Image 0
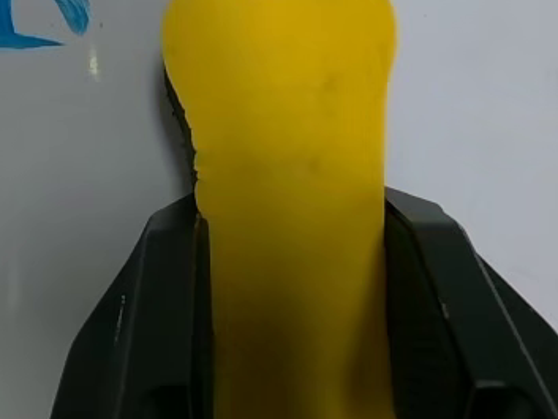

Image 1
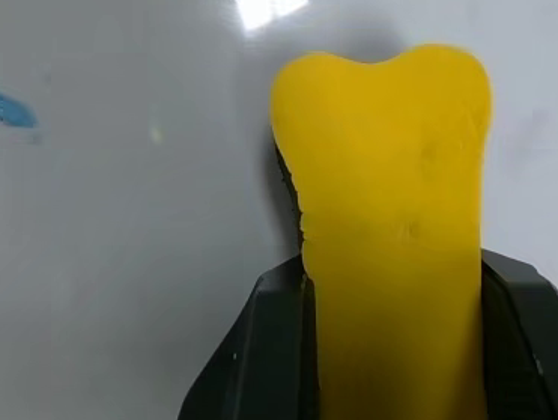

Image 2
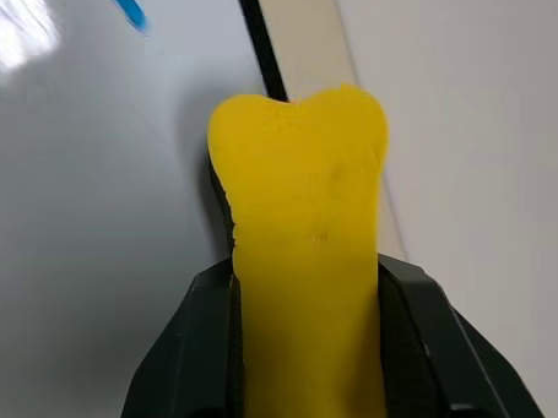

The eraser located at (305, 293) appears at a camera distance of 8.4 centimetres.
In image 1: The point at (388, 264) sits 8.3 centimetres from the camera.
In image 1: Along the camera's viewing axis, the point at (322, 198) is 8.5 centimetres out.
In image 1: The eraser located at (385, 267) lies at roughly 8.3 centimetres from the camera.
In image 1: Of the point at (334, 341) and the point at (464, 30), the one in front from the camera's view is the point at (334, 341).
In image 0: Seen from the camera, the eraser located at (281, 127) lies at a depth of 8.5 centimetres.
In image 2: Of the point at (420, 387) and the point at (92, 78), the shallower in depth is the point at (420, 387).
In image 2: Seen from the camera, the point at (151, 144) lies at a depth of 9.8 centimetres.
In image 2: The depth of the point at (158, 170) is 9.9 centimetres.
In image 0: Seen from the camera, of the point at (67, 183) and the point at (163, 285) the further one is the point at (67, 183).
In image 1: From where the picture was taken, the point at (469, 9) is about 10.8 centimetres away.
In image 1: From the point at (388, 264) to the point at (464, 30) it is 5.2 centimetres.
